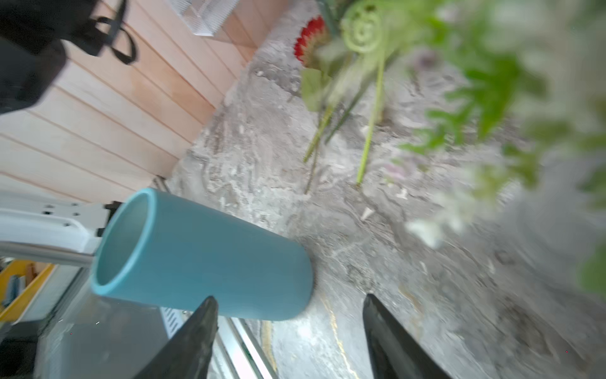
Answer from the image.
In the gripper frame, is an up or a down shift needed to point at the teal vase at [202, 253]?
Shift down.
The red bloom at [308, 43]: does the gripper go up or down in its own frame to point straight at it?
You'd move up.
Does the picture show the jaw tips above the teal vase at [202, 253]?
No.
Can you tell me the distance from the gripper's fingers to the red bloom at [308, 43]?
Close to 43.2 cm.
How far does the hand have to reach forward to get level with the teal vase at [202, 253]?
It's 5.8 cm.
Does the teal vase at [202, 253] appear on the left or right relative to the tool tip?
From what I can see, left.
